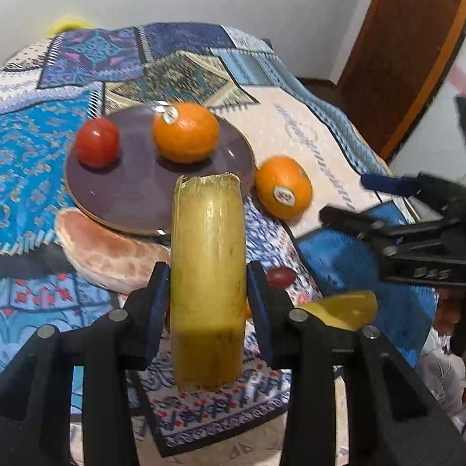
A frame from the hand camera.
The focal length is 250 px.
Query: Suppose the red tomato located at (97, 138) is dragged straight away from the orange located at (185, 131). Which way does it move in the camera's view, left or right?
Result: left
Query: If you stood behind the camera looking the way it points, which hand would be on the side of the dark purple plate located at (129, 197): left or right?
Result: left
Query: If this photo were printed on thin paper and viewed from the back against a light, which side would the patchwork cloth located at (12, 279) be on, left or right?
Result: right
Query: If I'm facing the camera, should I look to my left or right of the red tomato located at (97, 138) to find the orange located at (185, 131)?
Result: left
